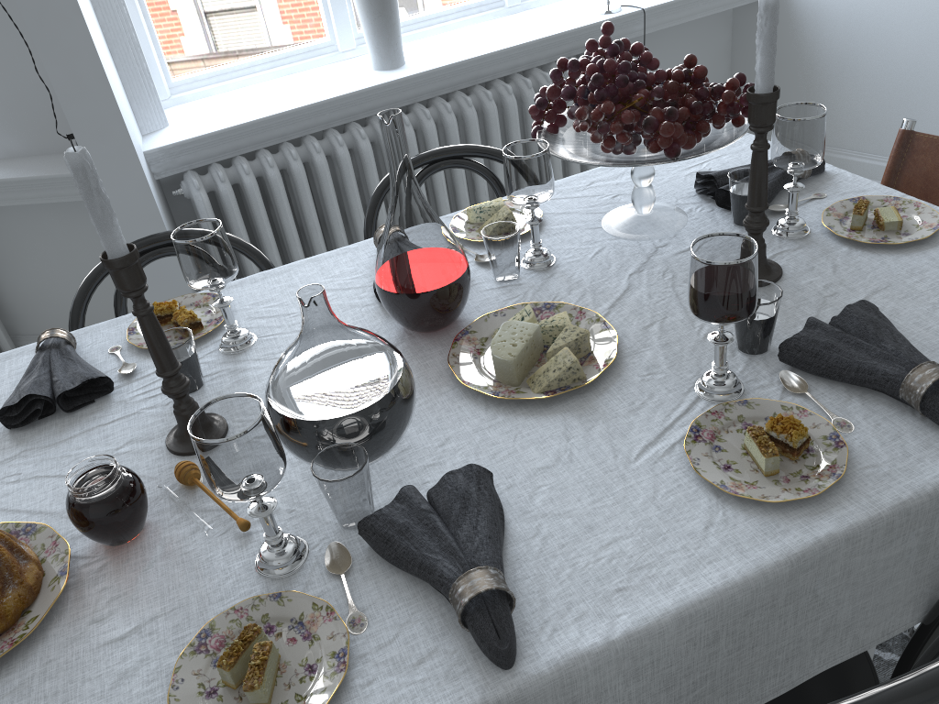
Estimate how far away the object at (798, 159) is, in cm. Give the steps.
Endpoints: (800, 101), (792, 238)
Actual span ≈ 22.8 cm
Span in the image = √((800 − 792)² + (238 − 101)²) = 137 px
Focal length ≈ 810 px
Depth = focal length × actual span ÷ span in the image = 810 × 22.8 ÷ 137 = 134.8 cm
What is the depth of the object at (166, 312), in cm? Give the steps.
Endpoints: (152, 307), (180, 307)
Actual span ≈ 5.0 cm
Span in the image = 180 − 152 = 28 px
Depth = focal length × actual span ÷ span in the image = 810 × 5.0 ÷ 28 = 144.6 cm
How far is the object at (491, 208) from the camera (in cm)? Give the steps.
Endpoints: (449, 224), (530, 214)
Actual span ≈ 16.0 cm
Span in the image = √((530 − 449)² + (224 − 214)²) = 82 px
Depth = focal length × actual span ÷ span in the image = 810 × 16.0 ÷ 82 = 158.0 cm
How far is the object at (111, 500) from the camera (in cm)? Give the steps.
Endpoints: (107, 454), (107, 545)
Actual span ≈ 11.1 cm
Span in the image = 545 − 454 = 91 px
Depth = focal length × actual span ÷ span in the image = 810 × 11.1 ÷ 91 = 98.8 cm
